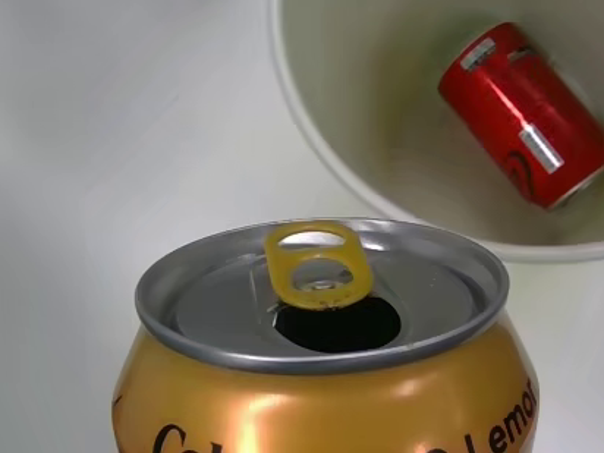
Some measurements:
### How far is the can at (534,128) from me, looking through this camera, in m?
Somewhere near 0.36 meters.

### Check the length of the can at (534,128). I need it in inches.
Best guess, 5 inches.

